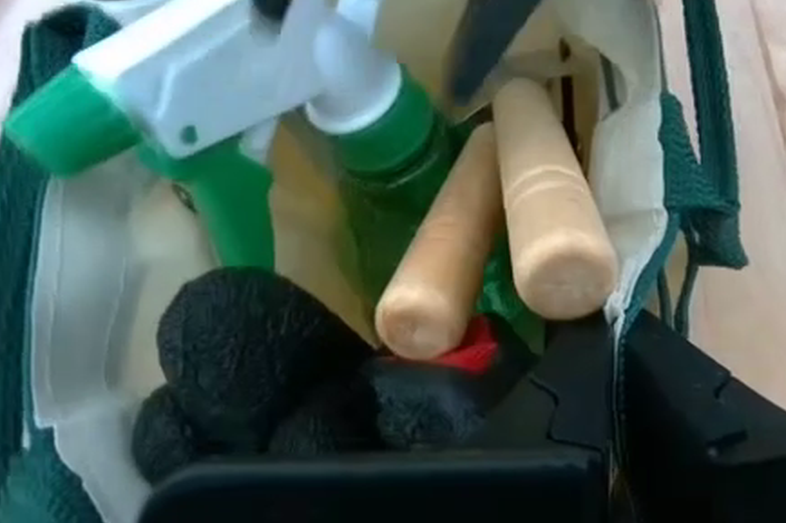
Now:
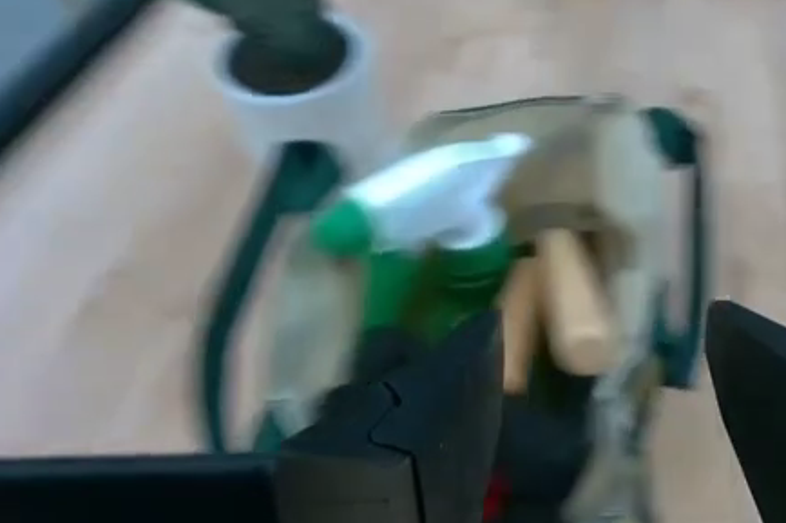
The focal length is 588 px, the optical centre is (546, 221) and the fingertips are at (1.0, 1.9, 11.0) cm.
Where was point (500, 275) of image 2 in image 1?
[443, 157]
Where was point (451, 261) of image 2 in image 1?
[345, 150]
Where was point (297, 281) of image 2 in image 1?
[77, 219]
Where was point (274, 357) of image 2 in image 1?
[45, 349]
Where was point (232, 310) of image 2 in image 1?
[25, 272]
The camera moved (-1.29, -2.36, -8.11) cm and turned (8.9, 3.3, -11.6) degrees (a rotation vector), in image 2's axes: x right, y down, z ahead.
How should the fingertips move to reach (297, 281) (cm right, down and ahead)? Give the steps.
Match in image 1: (77, 219)
Lens distortion: small
With the camera's turn undone = (77, 219) rotated by (-8.9, -3.3, 11.6) degrees = (21, 209)
Shift in x = 21 − 297 = -276 px
Pixels from centre = 21 − 546 = -525 px
Depth = (focal length × move right − pixels from centre × move ahead) ÷ shift = (588 × (-1.29) − (-525) × (-8.11)) ÷ (-276) = (-758.52 − 4257.75) ÷ (-276) = -5016.27 ÷ (-276) = 18.2 cm
Right of the camera = (x − centre x) × depth ÷ focal length = (297 − 546) × 18.2 ÷ 588 = -7.7 cm
Down from the camera = (y − centre y) × depth ÷ focal length = (281 − 221) × 18.2 ÷ 588 = 1.9 cm
From the fingertips = (right, down, depth) − fingertips = (-7.7, 1.9, 18.2) − (1.0, 1.9, 11.0) = (-8.7, 0.0, 7.2) cm
Between the fingers? no
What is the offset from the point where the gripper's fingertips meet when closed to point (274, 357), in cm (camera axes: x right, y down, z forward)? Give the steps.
Match in image 1: (45, 349)
Lens distortion: small
With the camera's turn undone = (45, 349) rotated by (-8.9, -3.3, 11.6) degrees = (-63, 339)
Shift in x = -63 − 274 = -337 px
Pixels from centre = -63 − 546 = -609 px
Depth = (focal length × move right − pixels from centre × move ahead) ÷ shift = (588 × (-1.29) − (-609) × (-8.11)) ÷ (-337) = (-758.52 − 4938.99) ÷ (-337) = -5697.51 ÷ (-337) = 16.9 cm
Right of the camera = (x − centre x) × depth ÷ focal length = (274 − 546) × 16.9 ÷ 588 = -7.8 cm
Down from the camera = (y − centre y) × depth ÷ focal length = (357 − 221) × 16.9 ÷ 588 = 3.9 cm
From the fingertips = (right, down, depth) − fingertips = (-7.8, 3.9, 16.9) − (1.0, 1.9, 11.0) = (-8.8, 2.0, 5.9) cm
Between the fingers? no
